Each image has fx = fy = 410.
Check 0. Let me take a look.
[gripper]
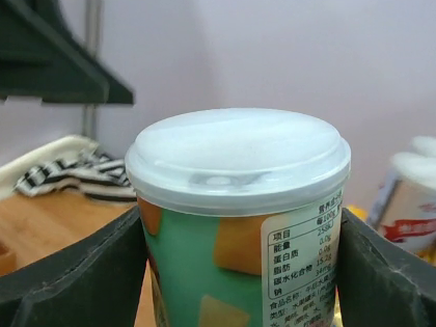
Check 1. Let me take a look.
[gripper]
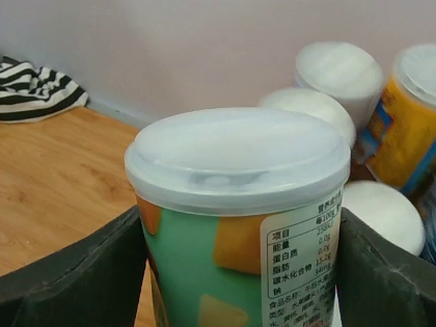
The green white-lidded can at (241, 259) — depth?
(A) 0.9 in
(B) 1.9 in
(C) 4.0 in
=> (C) 4.0 in
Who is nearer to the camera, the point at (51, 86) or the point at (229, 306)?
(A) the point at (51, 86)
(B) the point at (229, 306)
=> (B) the point at (229, 306)
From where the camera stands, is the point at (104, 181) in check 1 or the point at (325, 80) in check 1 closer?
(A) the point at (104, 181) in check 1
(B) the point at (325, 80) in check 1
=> (B) the point at (325, 80) in check 1
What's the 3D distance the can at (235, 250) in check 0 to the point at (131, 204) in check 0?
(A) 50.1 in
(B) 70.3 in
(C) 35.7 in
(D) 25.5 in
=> (C) 35.7 in
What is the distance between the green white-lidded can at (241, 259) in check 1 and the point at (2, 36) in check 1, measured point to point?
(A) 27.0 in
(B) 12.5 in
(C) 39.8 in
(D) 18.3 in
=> (C) 39.8 in
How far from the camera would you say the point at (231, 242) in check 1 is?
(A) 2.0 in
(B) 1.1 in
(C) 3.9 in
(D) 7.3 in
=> (C) 3.9 in
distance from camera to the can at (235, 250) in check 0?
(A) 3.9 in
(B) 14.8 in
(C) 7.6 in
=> (A) 3.9 in
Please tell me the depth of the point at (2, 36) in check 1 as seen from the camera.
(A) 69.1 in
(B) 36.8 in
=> (B) 36.8 in
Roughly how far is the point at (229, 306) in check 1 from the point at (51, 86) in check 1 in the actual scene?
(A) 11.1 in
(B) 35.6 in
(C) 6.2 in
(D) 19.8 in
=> (B) 35.6 in
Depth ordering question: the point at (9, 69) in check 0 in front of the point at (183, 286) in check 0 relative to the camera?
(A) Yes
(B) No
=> (B) No
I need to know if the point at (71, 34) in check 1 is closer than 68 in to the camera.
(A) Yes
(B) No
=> (A) Yes
